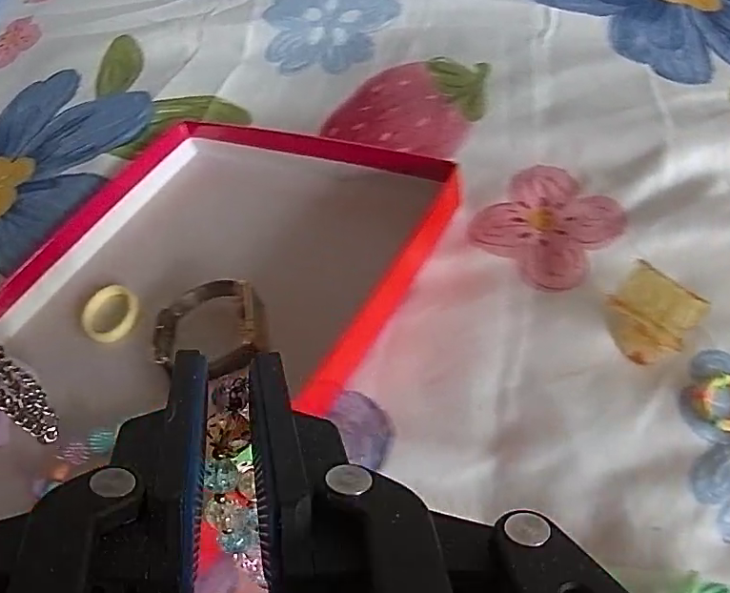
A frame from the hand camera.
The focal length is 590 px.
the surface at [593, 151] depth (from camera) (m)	0.316
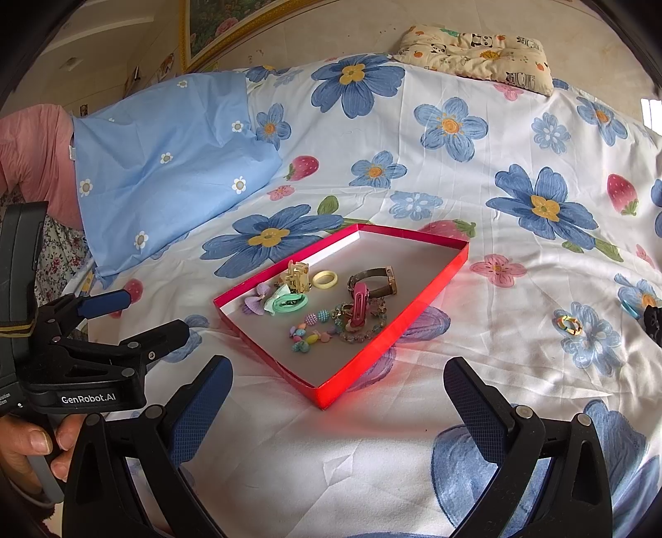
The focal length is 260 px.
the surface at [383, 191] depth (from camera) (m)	0.544
